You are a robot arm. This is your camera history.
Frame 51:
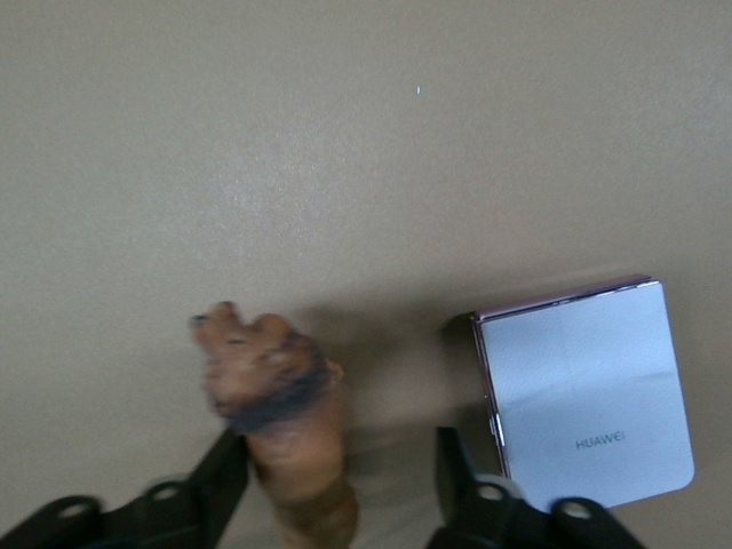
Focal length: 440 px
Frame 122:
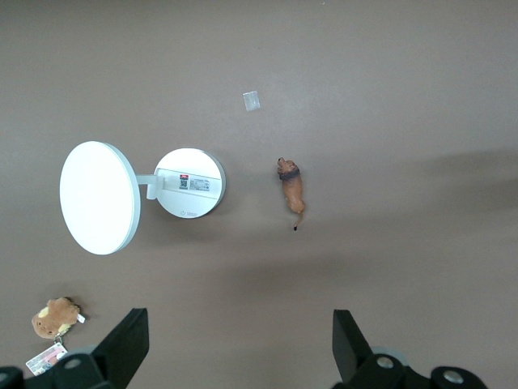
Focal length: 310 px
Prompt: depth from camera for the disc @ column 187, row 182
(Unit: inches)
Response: 20.8

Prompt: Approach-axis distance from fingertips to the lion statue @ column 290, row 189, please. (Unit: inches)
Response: 13.5

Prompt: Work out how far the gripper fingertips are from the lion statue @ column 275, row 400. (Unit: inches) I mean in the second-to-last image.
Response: 2.1

